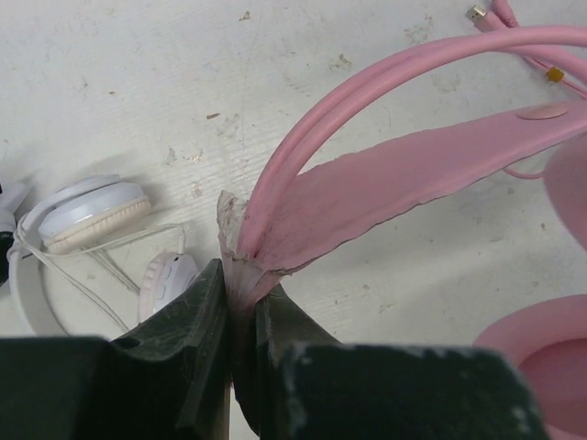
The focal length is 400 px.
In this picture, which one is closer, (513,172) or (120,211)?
(120,211)

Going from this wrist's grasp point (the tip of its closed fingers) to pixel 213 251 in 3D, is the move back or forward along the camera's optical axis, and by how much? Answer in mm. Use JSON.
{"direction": "forward", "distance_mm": 220}

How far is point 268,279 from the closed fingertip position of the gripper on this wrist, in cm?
4.1

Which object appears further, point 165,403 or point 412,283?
point 412,283

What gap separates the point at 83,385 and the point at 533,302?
42.1 cm

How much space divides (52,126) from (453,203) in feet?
1.24

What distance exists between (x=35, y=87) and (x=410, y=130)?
350 mm

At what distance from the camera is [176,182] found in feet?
1.19

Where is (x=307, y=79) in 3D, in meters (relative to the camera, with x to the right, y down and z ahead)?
(0.012, -0.126, 0.358)

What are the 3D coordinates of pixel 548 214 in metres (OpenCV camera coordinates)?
(0.224, -0.005, 0.370)

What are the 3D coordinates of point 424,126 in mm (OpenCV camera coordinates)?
(114, -82, 363)

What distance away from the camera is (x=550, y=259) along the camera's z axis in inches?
14.68

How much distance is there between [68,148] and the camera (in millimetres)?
359

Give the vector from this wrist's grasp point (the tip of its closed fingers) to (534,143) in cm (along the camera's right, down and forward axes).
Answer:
(8.6, -4.0, -3.1)

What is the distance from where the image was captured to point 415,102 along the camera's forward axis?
361 millimetres

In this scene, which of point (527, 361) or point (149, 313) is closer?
point (527, 361)

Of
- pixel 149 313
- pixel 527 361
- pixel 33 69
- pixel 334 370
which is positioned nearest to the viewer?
pixel 334 370

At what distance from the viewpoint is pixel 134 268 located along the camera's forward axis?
14.49 inches

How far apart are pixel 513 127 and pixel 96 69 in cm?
35.6

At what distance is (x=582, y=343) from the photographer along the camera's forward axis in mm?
190

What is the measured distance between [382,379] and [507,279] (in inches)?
15.35

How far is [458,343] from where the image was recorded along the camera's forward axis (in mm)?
378

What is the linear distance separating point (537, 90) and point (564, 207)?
23.7cm

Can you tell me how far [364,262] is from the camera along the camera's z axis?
371 millimetres

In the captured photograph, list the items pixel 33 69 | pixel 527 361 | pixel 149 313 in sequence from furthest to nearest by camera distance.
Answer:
pixel 33 69 → pixel 149 313 → pixel 527 361

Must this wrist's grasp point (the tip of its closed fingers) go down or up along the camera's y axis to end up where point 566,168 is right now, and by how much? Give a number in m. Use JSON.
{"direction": "up", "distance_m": 0.039}

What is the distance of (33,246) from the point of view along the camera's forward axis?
0.31 m
